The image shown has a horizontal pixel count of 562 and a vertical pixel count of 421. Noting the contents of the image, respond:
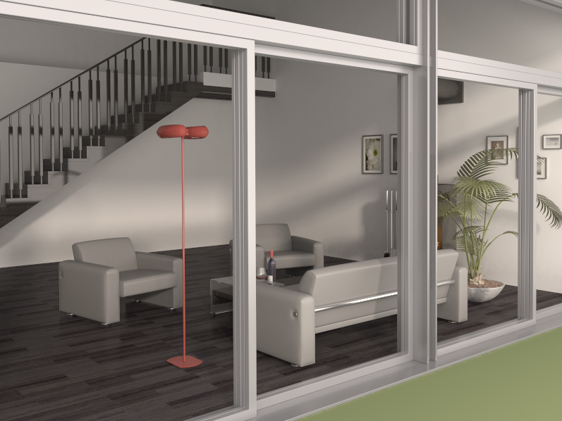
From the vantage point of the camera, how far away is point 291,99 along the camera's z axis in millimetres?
10665

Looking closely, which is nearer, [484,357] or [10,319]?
[484,357]

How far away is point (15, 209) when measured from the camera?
27.3 ft

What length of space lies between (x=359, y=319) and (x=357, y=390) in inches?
41.4

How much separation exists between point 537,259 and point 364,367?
12.8ft

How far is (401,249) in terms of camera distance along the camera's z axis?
15.5ft

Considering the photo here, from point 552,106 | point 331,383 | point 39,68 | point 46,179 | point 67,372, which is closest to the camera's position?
point 331,383

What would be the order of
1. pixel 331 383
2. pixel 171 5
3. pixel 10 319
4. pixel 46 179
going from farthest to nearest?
pixel 46 179, pixel 10 319, pixel 331 383, pixel 171 5

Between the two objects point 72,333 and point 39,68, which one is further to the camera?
point 39,68

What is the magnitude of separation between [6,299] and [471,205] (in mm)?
5318

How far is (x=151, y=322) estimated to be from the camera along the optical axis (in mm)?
5987

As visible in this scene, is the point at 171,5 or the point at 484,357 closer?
the point at 171,5

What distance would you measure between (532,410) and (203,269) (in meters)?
5.77

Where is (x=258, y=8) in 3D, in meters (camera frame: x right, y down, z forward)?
(-0.41, -3.70, 11.24)

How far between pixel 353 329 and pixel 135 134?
5.13 m

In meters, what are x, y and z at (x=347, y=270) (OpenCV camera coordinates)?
(0.52, 0.46, 4.84)

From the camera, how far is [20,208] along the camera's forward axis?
8352 millimetres

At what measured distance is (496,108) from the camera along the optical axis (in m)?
7.69

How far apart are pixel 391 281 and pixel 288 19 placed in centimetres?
667

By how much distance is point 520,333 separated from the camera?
5482 millimetres

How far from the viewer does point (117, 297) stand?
588cm

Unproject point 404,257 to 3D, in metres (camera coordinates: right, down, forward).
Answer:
(0.93, 0.35, 4.71)

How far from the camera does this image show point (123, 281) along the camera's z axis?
5902mm
